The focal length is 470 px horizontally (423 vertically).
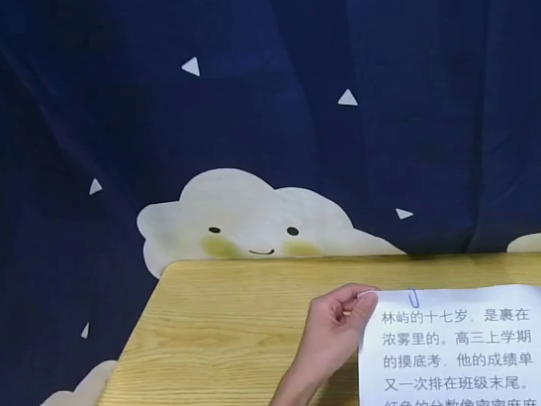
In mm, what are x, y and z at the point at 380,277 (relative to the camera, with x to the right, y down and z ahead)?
(171, 129, 722)

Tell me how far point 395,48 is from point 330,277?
40.4 cm

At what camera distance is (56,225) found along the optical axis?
2.042ft

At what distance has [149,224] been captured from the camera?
80.4cm

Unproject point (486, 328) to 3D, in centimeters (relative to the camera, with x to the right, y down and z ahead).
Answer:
(23.0, 15.0, 46.7)

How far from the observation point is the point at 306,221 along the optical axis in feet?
2.373

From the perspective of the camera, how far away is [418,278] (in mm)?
699

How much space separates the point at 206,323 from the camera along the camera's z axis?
742mm

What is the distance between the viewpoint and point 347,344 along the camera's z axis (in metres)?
0.483

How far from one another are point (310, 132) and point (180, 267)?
0.387 meters

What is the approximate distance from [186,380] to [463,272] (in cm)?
44.1

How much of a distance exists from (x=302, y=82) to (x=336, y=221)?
0.769ft

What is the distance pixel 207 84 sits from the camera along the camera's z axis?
0.584 metres

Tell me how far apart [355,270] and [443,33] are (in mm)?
418

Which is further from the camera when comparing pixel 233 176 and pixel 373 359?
pixel 233 176

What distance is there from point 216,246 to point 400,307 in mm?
395

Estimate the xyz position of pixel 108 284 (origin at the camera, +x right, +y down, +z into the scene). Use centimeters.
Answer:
(-22.1, 12.9, 71.3)

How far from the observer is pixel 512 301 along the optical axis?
0.456 meters

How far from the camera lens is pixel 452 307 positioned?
0.484 m
